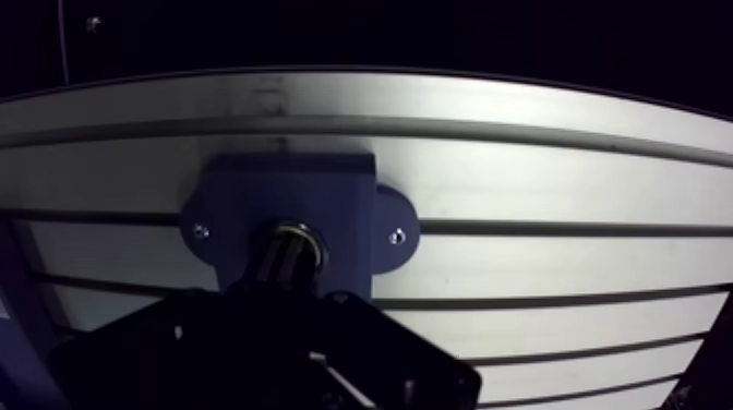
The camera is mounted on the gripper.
- When you look at this picture and think about how far things are from the camera, which would you say is nearer, pixel (197, 100) or pixel (464, 279)?
- Pixel (197, 100) is closest.
- Does pixel (454, 131) appear closer to the camera than pixel (708, 292) in this picture? Return a boolean.
- true
- Which of pixel (23, 155) and pixel (605, 325) is at the front, depth-wise?
- Pixel (23, 155) is nearer the lens.
- How much is the distance from pixel (454, 131) to pixel (605, 325)? Give it in cm.
- Around 17.4 cm, point to point.
